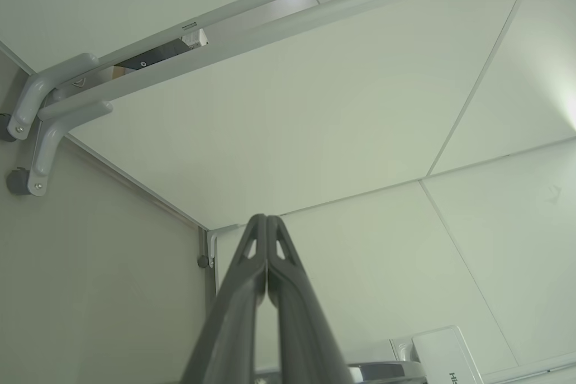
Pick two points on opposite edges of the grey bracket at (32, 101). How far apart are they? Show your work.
Physical size ≈ 20.6 cm
Opposite edges: (7, 128), (79, 54)
Size in pixels = √((79 − 7)² + (128 − 54)²) = 103 px
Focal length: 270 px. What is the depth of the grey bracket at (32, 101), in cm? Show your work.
Distance = focal length × physical size ÷ size in pixels = 270 × 20.6 ÷ 103 = 54.0 cm
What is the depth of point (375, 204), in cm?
108.4
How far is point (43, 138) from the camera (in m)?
0.562
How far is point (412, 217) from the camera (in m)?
1.030
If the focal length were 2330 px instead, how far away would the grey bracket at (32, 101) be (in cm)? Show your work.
Distance = focal length × physical size ÷ size in pixels = 2330 × 20.6 ÷ 103 = 466.0 cm
